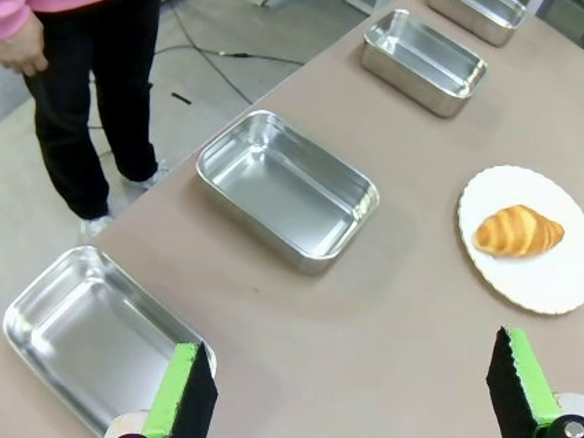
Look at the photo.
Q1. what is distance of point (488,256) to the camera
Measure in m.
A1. Around 0.585 m

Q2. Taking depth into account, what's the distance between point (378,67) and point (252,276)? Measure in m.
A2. Around 0.380 m

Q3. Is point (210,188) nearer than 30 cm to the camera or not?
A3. No

